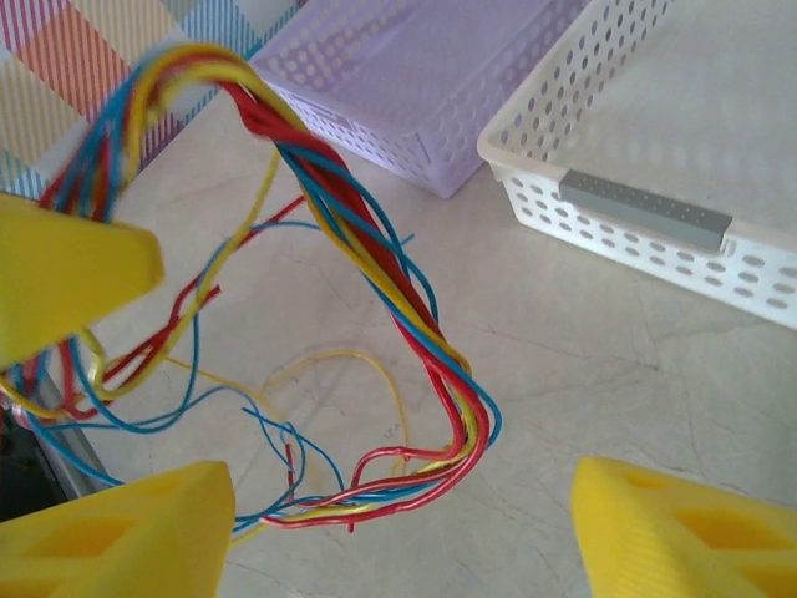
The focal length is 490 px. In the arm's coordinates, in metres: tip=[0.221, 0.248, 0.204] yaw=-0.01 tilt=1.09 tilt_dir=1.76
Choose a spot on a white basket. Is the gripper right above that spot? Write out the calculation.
White basket: pixel (660, 96)
Going straight down, the gripper lands at: (538, 574)
Offset right in the picture ≈ 0.141 m
Offset up in the picture ≈ 0.302 m
Picture right, in the arm's axes = (cos(yaw), sin(yaw)) = (cos(-0.01), sin(-0.01)) = (1.000, -0.010)
Picture up, in the arm's axes = (-sin(yaw), cos(yaw)) = (0.010, 1.000)
Move = offset right × picture right + offset up × picture up = 0.141 × (1.000, -0.010) + 0.302 × (0.010, 1.000) = (0.144, 0.301) m
Target = tip + move = (0.221, 0.248) + (0.144, 0.301) = (0.365, 0.549) m
Distance to move = √(0.144² + 0.301²) = 0.334 m
Lined up (within 0.02 m)? 0.334 ≥ 0.02, so no
